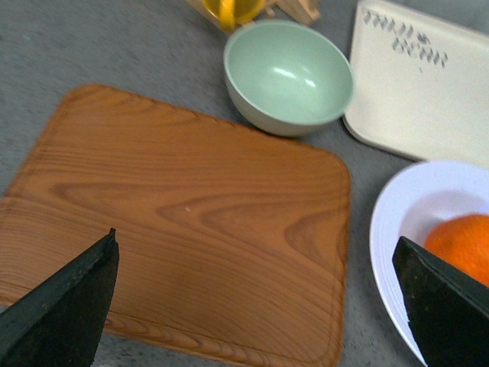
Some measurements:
The separation between the fingertips and the orange seen at (x=458, y=240) measures 10 inches.
With the gripper as reference, the plate seen at (x=431, y=193) sits to the right.
The fingertips would draw level with the plate seen at (x=431, y=193) after a forward move of 8 inches.
